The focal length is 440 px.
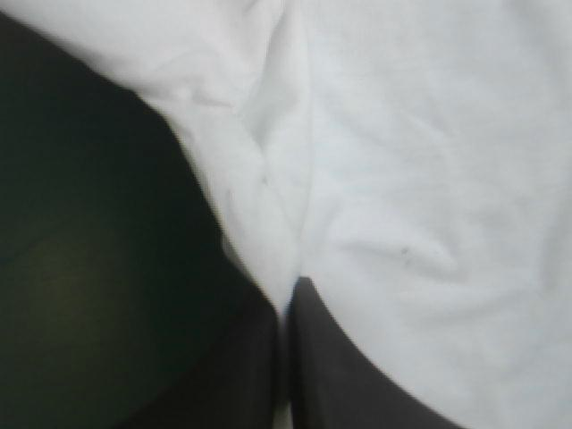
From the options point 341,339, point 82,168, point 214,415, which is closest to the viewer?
point 214,415

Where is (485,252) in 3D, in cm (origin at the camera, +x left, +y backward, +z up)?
(-9.0, -19.8, -2.7)

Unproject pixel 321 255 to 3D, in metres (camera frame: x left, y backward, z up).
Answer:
(-0.016, -0.182, -0.026)

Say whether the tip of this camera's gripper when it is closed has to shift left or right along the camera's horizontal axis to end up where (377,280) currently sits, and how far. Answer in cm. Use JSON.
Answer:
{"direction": "right", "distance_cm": 3.9}

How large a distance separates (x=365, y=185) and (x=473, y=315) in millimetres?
79

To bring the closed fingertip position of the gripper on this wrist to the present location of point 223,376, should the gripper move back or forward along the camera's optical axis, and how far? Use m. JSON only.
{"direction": "back", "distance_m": 0.048}

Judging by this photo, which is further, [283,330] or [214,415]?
[283,330]

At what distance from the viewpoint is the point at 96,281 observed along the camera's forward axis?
0.601 ft

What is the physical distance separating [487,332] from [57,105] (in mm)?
206

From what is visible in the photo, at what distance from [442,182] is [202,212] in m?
0.10

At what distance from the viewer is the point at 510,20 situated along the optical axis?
18.1cm

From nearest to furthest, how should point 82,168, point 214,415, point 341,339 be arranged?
point 214,415 → point 341,339 → point 82,168

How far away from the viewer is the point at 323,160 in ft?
0.59

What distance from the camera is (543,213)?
19.8 cm

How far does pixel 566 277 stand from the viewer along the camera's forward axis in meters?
0.20

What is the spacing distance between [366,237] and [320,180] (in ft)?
0.10

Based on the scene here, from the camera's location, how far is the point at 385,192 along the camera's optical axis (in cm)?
18.8

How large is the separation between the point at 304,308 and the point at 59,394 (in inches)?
5.89

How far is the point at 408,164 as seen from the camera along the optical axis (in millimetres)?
188

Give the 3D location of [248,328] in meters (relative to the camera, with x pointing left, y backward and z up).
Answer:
(0.007, -0.088, -0.027)

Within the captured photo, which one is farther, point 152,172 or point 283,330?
point 152,172

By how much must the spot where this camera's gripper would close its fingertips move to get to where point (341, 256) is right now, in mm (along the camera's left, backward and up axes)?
(-23, -65, 5)

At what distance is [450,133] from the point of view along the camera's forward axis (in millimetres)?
188

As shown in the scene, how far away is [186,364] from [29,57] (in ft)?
0.45

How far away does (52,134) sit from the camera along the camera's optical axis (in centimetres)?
17.2

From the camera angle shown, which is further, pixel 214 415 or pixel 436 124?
pixel 436 124

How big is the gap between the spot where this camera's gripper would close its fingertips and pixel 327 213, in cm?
6.8
